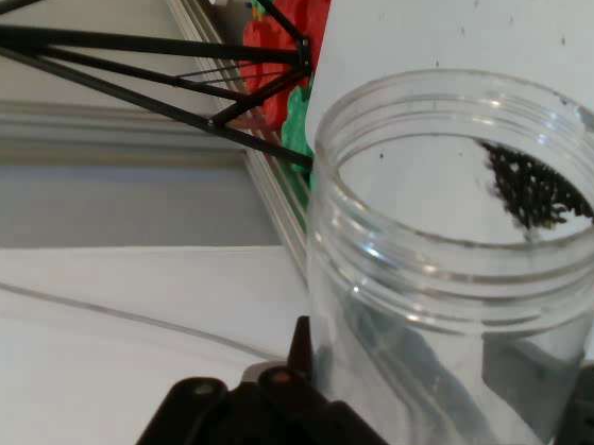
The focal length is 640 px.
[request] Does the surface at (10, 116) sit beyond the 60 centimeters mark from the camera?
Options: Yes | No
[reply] Yes
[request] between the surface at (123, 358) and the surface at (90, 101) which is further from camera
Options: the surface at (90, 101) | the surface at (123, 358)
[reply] the surface at (90, 101)
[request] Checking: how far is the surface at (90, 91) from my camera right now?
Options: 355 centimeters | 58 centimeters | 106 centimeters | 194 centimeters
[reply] 106 centimeters
